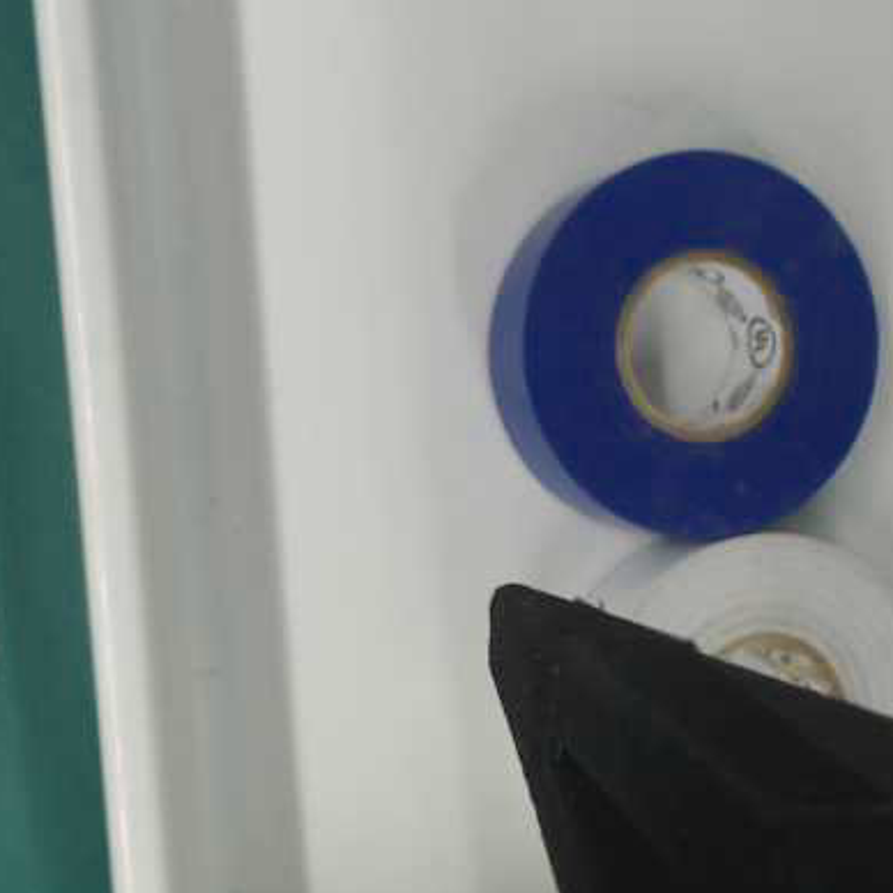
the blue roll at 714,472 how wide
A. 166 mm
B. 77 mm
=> B. 77 mm
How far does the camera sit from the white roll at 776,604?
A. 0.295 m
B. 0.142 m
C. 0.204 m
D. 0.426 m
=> A. 0.295 m
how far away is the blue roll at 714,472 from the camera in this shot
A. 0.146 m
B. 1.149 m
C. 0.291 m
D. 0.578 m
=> C. 0.291 m
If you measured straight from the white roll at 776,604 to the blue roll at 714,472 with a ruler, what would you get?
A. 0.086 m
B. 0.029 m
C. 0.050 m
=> B. 0.029 m
